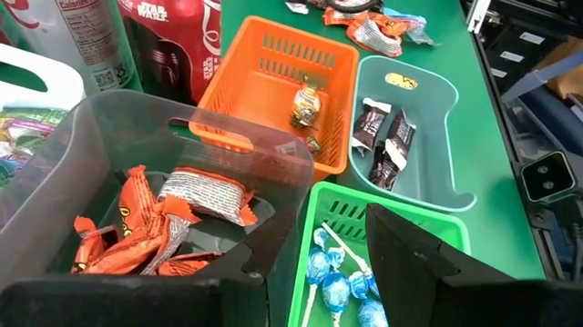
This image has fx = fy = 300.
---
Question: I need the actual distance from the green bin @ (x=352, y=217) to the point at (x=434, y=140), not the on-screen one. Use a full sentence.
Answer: Going straight from the green bin @ (x=352, y=217) to the point at (x=434, y=140) covers 14cm.

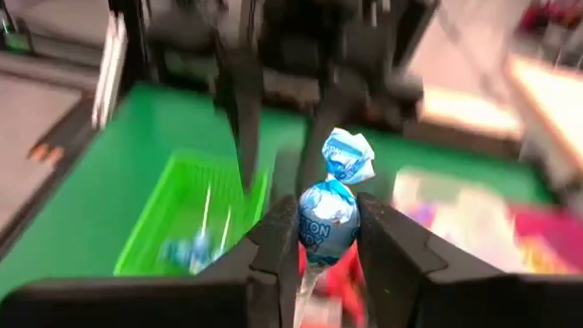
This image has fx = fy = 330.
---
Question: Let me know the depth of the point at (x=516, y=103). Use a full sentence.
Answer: The point at (x=516, y=103) appears at a camera distance of 79cm.

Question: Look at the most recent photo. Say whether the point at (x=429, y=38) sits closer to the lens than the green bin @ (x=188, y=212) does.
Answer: no

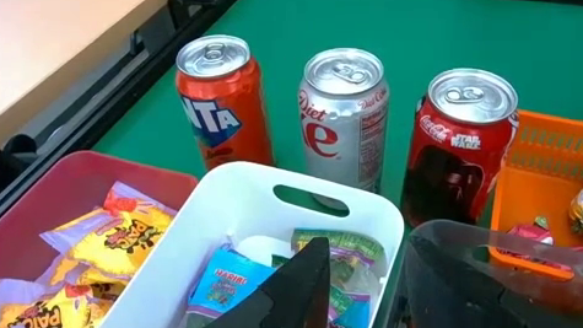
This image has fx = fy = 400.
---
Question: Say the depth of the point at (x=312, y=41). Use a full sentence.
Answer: The point at (x=312, y=41) sits 54cm from the camera.

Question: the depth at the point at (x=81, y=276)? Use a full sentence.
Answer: The distance from the camera to the point at (x=81, y=276) is 28cm.

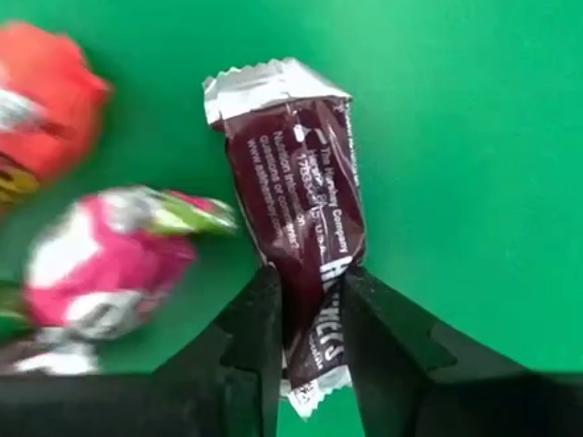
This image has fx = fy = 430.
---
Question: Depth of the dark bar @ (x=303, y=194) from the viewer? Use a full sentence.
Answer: The dark bar @ (x=303, y=194) appears at a camera distance of 9cm.

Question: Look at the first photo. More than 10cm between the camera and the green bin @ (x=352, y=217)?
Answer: yes

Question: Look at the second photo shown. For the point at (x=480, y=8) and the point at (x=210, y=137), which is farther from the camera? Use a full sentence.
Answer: Of the point at (x=480, y=8) and the point at (x=210, y=137), the camera is farther from the point at (x=480, y=8).

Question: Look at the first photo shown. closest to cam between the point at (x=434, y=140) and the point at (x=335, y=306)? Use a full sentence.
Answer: Out of the point at (x=434, y=140) and the point at (x=335, y=306), closest to the camera is the point at (x=335, y=306).

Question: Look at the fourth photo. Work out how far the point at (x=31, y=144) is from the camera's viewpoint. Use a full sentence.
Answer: The camera depth at the point at (x=31, y=144) is 8cm.

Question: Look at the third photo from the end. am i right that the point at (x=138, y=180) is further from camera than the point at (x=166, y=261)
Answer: yes

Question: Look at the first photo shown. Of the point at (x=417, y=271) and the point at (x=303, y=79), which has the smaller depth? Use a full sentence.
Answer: Checking the point at (x=417, y=271) against the point at (x=303, y=79), the one with less depth is the point at (x=417, y=271).

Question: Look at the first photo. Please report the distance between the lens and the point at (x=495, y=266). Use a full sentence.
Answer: The distance from the camera to the point at (x=495, y=266) is 26cm.

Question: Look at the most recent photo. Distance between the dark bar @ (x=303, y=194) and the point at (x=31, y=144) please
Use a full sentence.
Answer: The Euclidean distance from the dark bar @ (x=303, y=194) to the point at (x=31, y=144) measures 5cm.

